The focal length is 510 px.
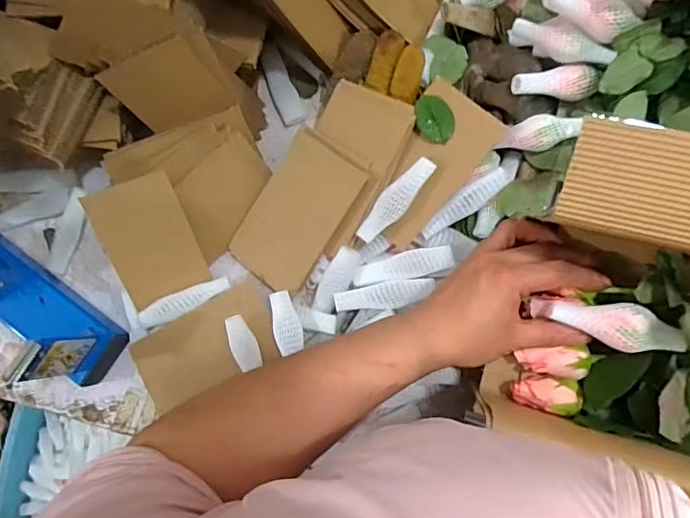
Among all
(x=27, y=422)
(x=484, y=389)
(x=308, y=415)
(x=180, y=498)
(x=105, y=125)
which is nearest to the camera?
(x=180, y=498)

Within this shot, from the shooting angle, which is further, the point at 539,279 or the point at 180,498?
the point at 539,279

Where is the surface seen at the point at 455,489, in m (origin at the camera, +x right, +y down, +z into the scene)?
(0.043, 0.090, 0.200)

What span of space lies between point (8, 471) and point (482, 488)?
4.375ft

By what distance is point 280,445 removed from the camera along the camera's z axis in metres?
0.323

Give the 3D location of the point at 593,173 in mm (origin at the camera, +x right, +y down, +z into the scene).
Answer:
(136, -47, 278)

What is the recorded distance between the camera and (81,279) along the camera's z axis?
553 millimetres

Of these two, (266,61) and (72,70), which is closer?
(72,70)

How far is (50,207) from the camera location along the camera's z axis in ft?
1.774

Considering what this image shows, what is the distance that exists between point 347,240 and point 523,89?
203mm

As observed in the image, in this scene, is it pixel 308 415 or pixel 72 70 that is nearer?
pixel 308 415

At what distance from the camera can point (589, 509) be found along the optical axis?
0.197m

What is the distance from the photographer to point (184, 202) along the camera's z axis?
48.6cm

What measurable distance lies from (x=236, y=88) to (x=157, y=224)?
14.7 cm

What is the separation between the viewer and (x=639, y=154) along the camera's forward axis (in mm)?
273

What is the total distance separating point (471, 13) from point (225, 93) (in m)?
0.236

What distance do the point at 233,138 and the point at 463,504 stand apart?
38.4 centimetres

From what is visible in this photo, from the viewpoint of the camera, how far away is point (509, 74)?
1.531ft

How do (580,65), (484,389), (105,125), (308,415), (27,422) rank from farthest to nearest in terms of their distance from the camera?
1. (27,422)
2. (105,125)
3. (580,65)
4. (484,389)
5. (308,415)

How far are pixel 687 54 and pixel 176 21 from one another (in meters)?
0.409

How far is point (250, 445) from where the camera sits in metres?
0.317

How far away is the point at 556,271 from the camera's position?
0.349 metres

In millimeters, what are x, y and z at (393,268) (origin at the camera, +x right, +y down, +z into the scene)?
(44, 9, 471)
